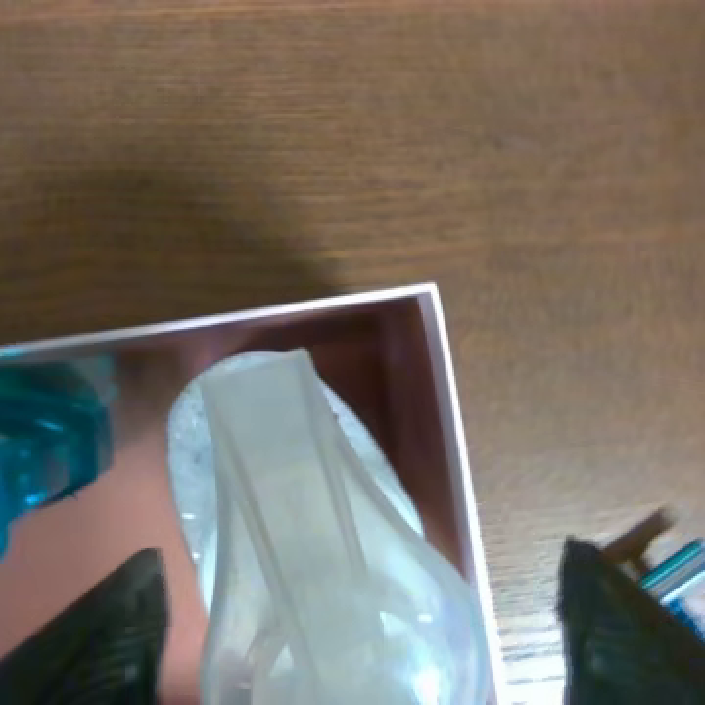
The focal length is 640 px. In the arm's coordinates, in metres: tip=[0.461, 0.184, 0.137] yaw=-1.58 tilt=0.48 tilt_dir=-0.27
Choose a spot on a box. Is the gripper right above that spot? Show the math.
Box: pixel (373, 339)
Spot straight below the gripper: (290, 456)
Gap right in the picture ≈ 0.031 m
Gap up in the picture ≈ 0.043 m
Picture right, in the arm's axes = (cos(yaw), sin(yaw)) = (cos(-1.58), sin(-1.58)) = (-0.009, -1.000)
Picture up, in the arm's axes = (-sin(yaw), cos(yaw)) = (1.000, -0.009)
Move = gap right · picture right + gap up · picture up = 0.031 · (-0.009, -1.000) + 0.043 · (1.000, -0.009) = (0.043, -0.031) m
Target = tip + move = (0.461, 0.184) + (0.043, -0.031) = (0.504, 0.153) m
Length of the move = √(0.043² + (-0.031)²) = 0.053 m
Lined up (within 0.02 m)? 0.053 ≥ 0.02, so no
